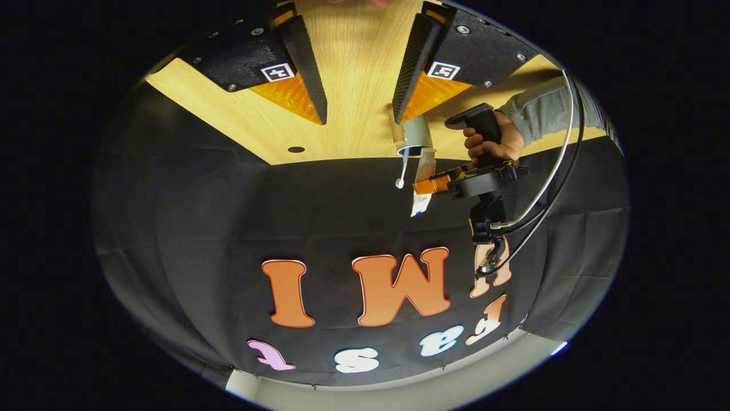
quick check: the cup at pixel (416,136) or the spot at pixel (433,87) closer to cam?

spot at pixel (433,87)

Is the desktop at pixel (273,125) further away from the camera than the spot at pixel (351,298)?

No

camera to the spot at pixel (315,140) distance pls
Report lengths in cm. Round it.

49

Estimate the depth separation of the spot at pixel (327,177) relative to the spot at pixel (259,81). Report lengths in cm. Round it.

58

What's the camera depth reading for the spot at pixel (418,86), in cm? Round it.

9

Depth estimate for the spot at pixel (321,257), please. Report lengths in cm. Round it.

56

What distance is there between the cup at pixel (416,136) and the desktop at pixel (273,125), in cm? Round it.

33

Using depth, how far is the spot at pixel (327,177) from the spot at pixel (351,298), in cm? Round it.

49

